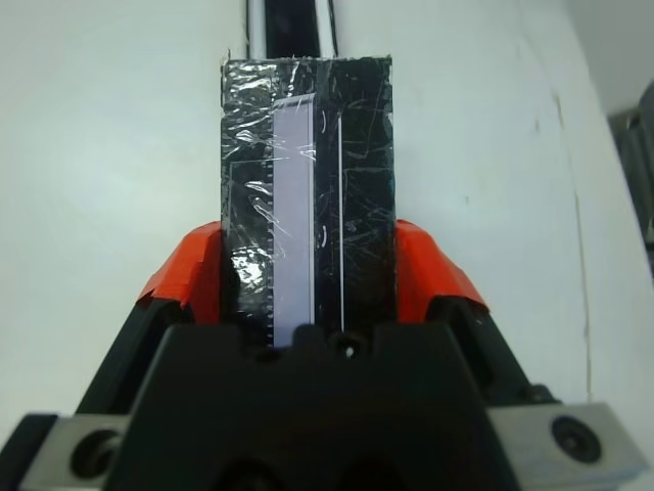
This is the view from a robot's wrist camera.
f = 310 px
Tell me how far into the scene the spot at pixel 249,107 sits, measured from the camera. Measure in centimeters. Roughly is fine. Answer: About 11 centimeters
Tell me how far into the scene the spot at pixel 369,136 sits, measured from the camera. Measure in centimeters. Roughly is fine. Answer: About 11 centimeters
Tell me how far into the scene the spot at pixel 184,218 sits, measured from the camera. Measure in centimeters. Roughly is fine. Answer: About 16 centimeters
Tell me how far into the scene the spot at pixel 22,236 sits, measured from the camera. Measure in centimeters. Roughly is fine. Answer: About 14 centimeters
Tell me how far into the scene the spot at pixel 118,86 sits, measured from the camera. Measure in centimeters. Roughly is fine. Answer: About 17 centimeters
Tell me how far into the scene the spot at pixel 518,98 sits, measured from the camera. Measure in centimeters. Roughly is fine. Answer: About 21 centimeters
